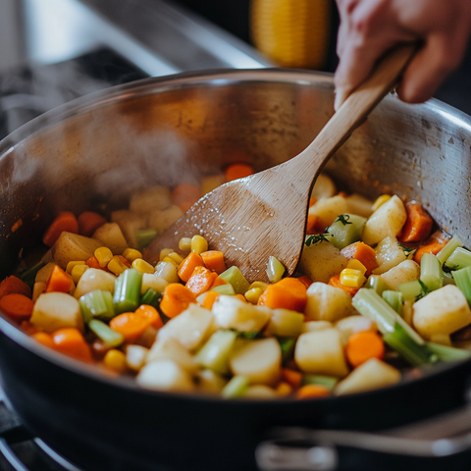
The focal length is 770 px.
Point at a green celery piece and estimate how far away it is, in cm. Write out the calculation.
Pixel: (381, 313)
Opposite edges: (355, 294), (423, 343)
Size in pixels = √((423 − 355)² + (343 − 294)²) = 84 px
Real size ≈ 4.6 cm
Depth = focal length × real size / size in pixels = 770 × 4.6 / 84 = 42.2 cm
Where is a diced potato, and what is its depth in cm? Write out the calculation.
Pixel: (368, 378)
Opposite edges: (334, 390), (397, 370)
Size in pixels = √((397 − 334)² + (390 − 370)²) = 66 px
Real size ≈ 3.2 cm
Depth = focal length × real size / size in pixels = 770 × 3.2 / 66 = 37.3 cm
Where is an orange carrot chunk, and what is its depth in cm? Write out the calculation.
Pixel: (416, 224)
Opposite edges: (412, 241), (419, 203)
Size in pixels = √((419 − 412)² + (241 − 203)²) = 39 px
Real size ≈ 2.6 cm
Depth = focal length × real size / size in pixels = 770 × 2.6 / 39 = 51.3 cm
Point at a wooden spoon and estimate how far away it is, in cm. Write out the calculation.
Pixel: (278, 190)
Opposite edges: (150, 261), (413, 51)
Size in pixels = √((413 − 150)² + (261 − 51)²) = 337 px
Real size ≈ 20.9 cm
Depth = focal length × real size / size in pixels = 770 × 20.9 / 337 = 47.8 cm
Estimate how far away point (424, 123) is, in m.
0.493
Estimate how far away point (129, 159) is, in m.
0.538
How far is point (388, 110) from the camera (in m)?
0.507
